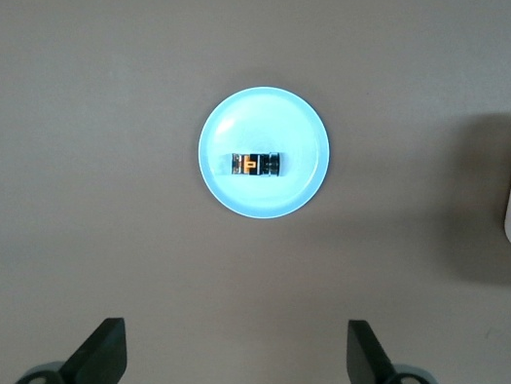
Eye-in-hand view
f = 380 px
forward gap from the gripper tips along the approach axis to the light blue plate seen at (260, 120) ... 39 cm
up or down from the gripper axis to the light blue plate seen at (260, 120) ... up
